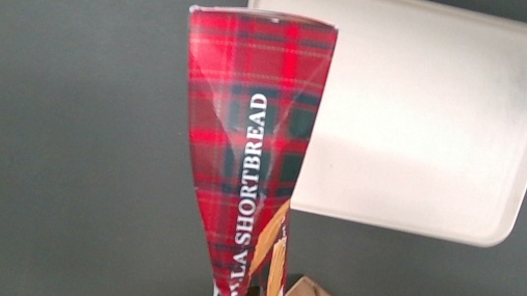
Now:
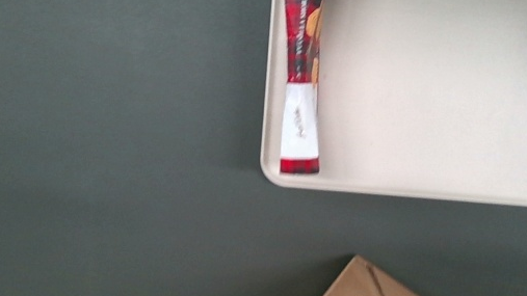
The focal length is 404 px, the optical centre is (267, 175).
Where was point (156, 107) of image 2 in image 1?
[116, 102]
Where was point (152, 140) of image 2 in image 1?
[108, 136]
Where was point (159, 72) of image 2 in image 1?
[124, 66]
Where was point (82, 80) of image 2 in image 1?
[40, 64]
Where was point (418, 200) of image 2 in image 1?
[371, 227]
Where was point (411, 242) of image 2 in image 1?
[360, 268]
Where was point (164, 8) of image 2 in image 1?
[137, 2]
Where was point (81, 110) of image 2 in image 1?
[36, 95]
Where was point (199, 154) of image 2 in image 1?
[155, 155]
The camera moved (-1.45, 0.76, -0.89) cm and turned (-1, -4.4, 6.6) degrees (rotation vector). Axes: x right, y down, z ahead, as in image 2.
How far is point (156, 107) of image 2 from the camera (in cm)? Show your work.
In image 1: (116, 102)
Lens distortion: small
With the camera's turn undone = (116, 102) rotated by (1, 4.4, -6.6) degrees = (142, 112)
Parallax in x = 142 − 156 = -14 px
Pixels from centre = 142 − 267 = -125 px
Depth = (focal length × move right − pixels from centre × move ahead) ÷ parallax = (404 × (-1.45) − (-125) × (-0.89)) ÷ (-14) = (-585.8 − 111.25) ÷ (-14) = -697.05 ÷ (-14) = 49.8 cm
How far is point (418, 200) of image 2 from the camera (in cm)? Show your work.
In image 1: (371, 227)
Lens distortion: small
With the camera's turn undone = (371, 227) rotated by (1, 4.4, -6.6) degrees = (410, 207)
Parallax in x = 410 − 418 = -8 px, too small to triangulate
Depth ≈ 51.1 cm
